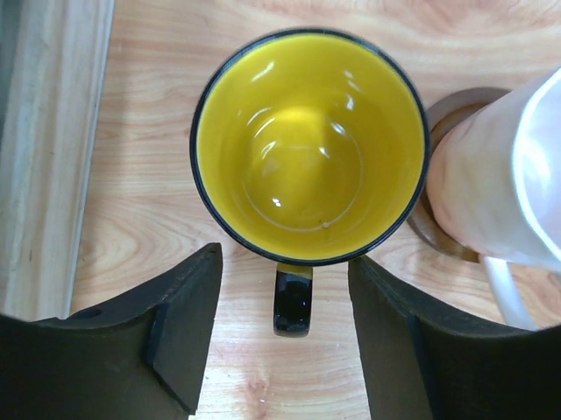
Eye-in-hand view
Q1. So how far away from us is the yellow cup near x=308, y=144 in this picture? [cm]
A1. 19.4 centimetres.

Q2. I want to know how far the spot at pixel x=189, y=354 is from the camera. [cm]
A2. 10.3 centimetres.

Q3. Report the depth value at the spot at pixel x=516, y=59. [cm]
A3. 22.1 centimetres.

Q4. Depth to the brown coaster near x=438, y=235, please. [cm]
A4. 20.8 centimetres.

